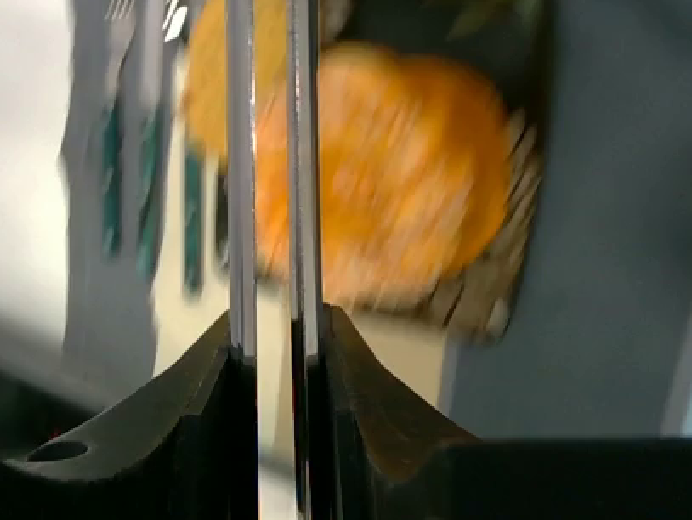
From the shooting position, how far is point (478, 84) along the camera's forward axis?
1.108 ft

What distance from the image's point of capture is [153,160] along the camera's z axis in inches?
17.93

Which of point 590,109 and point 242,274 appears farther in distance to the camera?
point 590,109

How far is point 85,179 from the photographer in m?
0.486

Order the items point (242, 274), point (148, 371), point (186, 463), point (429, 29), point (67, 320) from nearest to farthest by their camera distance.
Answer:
point (186, 463) → point (242, 274) → point (429, 29) → point (148, 371) → point (67, 320)

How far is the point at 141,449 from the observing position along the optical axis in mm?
73

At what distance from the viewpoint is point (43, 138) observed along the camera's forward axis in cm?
51.2

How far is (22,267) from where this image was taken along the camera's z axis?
54.8cm

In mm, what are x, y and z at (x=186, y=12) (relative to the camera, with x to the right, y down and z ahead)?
(-102, -157, 416)

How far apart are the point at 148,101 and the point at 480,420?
0.975 feet

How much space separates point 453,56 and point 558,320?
14.4 centimetres

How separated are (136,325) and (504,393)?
10.65 inches

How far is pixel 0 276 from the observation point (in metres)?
0.565

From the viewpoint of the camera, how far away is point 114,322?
50.2 cm

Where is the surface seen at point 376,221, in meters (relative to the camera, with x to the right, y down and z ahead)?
(0.013, -0.017, 0.293)

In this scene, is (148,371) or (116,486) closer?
(116,486)

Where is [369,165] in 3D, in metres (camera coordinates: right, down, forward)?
(0.010, -0.041, 0.290)

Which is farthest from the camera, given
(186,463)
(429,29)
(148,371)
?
(148,371)

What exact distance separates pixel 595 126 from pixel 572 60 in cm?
3.3

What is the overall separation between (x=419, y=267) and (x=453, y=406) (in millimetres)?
123

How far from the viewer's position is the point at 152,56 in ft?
1.460

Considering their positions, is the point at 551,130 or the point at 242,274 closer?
the point at 242,274

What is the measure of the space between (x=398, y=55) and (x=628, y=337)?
18.4cm
